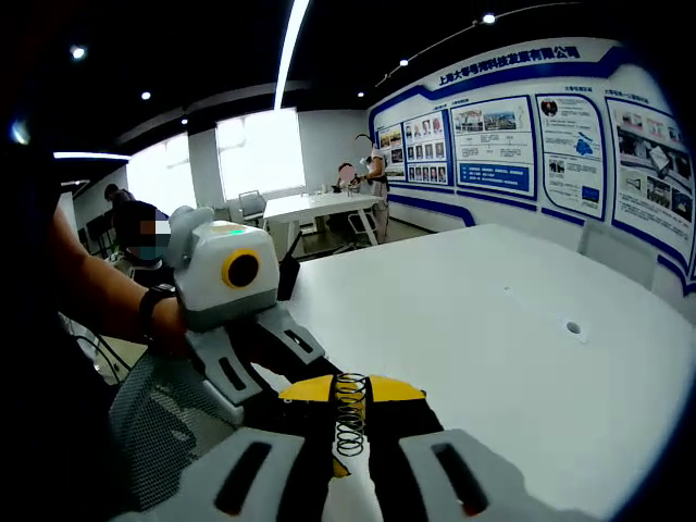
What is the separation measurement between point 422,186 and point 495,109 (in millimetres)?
1822

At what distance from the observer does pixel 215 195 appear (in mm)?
3896

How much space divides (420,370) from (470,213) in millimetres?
2788

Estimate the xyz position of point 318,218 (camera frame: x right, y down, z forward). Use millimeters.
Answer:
(-556, -829, 3650)

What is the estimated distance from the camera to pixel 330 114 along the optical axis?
4.025 metres

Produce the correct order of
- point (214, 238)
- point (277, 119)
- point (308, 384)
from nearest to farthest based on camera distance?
point (308, 384), point (214, 238), point (277, 119)

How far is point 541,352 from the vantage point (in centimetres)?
28.0

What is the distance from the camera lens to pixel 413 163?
337.4cm

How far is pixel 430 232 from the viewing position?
3541 mm

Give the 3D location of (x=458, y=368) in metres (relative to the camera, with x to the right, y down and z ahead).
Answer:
(0.165, 0.154, 0.306)

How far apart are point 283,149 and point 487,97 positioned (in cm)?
376.2

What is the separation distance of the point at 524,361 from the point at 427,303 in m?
0.248

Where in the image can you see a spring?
[350, 413]

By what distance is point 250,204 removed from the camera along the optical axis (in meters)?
4.109

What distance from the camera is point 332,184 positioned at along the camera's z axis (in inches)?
181.04

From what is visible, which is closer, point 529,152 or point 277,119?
point 529,152

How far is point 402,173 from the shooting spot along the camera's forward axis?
3.741 metres

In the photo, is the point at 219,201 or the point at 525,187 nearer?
the point at 525,187
